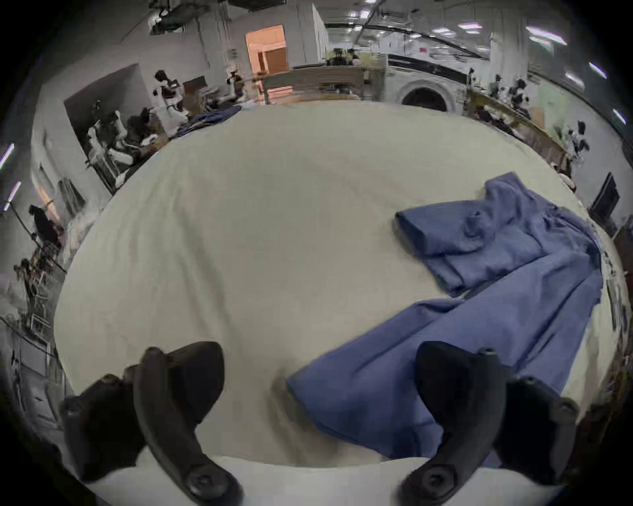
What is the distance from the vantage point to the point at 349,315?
0.446ft

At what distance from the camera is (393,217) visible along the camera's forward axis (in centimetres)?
19.3

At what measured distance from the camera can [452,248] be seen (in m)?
0.151

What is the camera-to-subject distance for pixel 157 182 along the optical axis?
315mm

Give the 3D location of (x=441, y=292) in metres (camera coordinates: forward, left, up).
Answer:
(0.140, -0.110, -0.034)

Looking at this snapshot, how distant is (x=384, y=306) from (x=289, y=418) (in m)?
0.109

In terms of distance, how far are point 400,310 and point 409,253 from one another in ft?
0.192

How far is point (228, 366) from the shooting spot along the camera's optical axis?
11.5 centimetres

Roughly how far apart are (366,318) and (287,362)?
0.218 feet

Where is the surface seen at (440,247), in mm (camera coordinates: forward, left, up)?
(152, -116, 6)

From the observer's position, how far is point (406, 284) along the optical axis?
147 millimetres

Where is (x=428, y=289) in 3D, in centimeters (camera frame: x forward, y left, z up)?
(14.3, -9.6, -3.1)

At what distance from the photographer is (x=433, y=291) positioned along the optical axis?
141mm

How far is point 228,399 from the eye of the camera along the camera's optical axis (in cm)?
10.0

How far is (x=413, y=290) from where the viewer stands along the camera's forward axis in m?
0.143

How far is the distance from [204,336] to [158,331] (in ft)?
0.196
